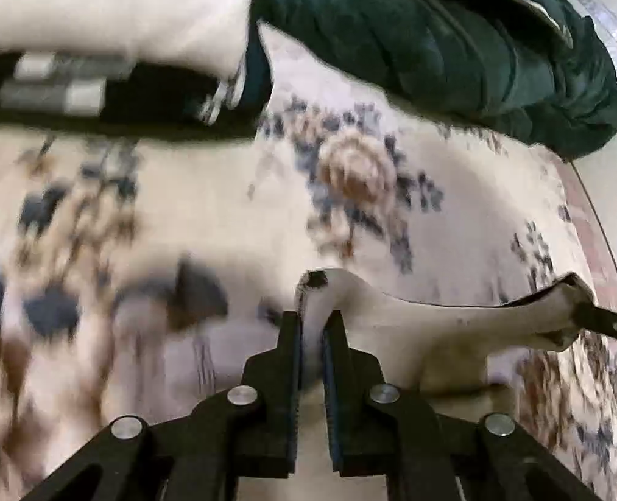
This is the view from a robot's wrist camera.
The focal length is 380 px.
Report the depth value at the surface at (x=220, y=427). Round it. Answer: 3 inches
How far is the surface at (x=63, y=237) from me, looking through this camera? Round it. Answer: 9 inches
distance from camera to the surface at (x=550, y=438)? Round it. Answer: 14 inches
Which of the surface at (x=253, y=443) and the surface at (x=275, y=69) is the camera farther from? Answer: the surface at (x=275, y=69)
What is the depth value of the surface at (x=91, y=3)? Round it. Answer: 7 inches
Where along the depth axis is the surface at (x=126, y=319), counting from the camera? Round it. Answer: 9 inches
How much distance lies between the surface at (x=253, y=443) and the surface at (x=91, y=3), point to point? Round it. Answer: 11 inches
